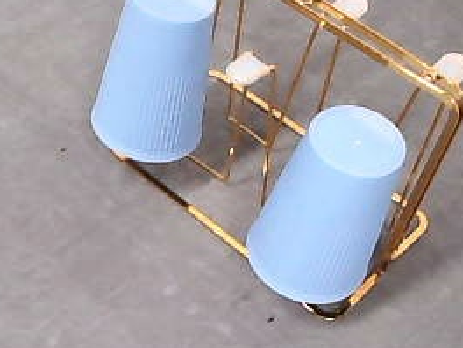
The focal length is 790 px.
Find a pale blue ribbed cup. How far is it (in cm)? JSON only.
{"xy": [148, 111], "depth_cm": 51.5}
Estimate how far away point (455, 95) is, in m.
0.43
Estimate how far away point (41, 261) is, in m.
0.56
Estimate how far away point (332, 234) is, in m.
0.46
